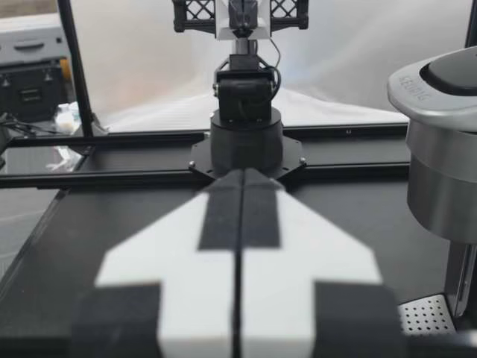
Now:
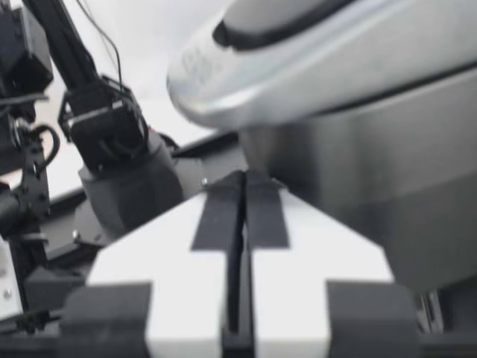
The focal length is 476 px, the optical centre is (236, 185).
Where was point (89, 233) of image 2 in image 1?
[202, 166]
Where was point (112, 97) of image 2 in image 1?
[263, 69]
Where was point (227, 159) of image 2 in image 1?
[321, 146]
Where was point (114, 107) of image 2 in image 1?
[260, 80]
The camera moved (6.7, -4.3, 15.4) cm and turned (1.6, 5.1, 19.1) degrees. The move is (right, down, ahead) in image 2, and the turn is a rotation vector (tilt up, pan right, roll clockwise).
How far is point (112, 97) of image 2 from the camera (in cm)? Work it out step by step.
In image 1: (263, 69)
Lens distortion: small
Corrected for the turn = (263, 69) rotated by (-1.6, -5.1, -19.1) degrees = (184, 87)
Disparity in x = 184 - 112 = 72 px
Pixels from centre = 184 - 236 = -52 px
Depth = (focal length * move right - pixels from centre * move ahead) / disparity = (476 * 6.7 - (-52) * 15.4) / 72 = (3189.2 - (-800.8)) / 72 = 3990 / 72 = 55.4 cm
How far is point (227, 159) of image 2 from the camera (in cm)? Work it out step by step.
In image 1: (321, 146)
Lens distortion: small
Corrected for the turn = (321, 146) rotated by (-1.6, -5.1, -19.1) degrees = (264, 141)
Disparity in x = 264 - 227 = 37 px
Pixels from centre = 264 - 236 = 28 px
Depth = (focal length * move right - pixels from centre * move ahead) / disparity = (476 * 6.7 - 28 * 15.4) / 37 = (3189.2 - 431.2) / 37 = 2758 / 37 = 74.5 cm
